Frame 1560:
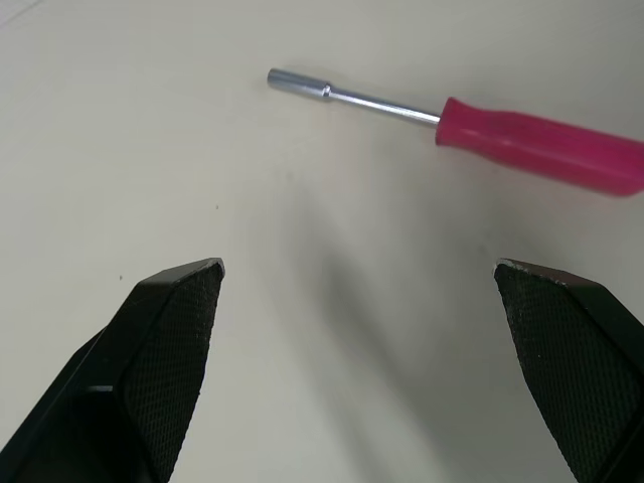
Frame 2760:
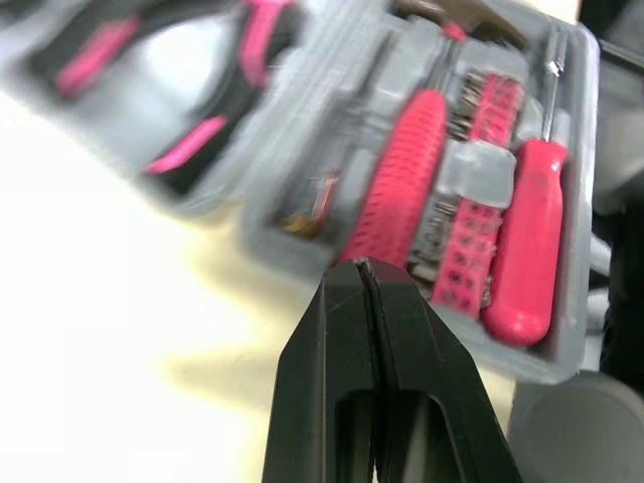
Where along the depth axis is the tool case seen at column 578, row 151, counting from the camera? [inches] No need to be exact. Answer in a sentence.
It's 6 in away.
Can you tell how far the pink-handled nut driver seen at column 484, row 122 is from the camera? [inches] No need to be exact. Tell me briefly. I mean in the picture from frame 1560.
Looks like 6 in.
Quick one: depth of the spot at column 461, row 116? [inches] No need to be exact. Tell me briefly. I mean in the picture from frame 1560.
Close to 6 in.
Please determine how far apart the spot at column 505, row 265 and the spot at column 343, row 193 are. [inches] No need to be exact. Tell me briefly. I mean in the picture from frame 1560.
Best guess: 4 in.
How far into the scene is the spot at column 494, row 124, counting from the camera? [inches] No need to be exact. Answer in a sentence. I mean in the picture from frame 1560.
It's 6 in away.
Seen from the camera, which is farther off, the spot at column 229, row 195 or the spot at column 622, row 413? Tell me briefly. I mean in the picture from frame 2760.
Farther: the spot at column 622, row 413
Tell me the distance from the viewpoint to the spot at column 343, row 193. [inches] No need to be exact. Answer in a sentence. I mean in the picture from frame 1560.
It's roughly 7 in from the lens.
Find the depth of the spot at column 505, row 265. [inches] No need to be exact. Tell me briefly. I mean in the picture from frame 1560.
4 in from the camera.
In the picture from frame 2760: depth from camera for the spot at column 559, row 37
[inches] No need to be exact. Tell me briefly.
8 in from the camera.
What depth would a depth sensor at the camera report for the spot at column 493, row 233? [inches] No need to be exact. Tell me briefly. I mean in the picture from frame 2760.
Somewhere near 6 in.
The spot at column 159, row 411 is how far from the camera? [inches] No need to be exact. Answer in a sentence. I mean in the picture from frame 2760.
The depth is 5 in.
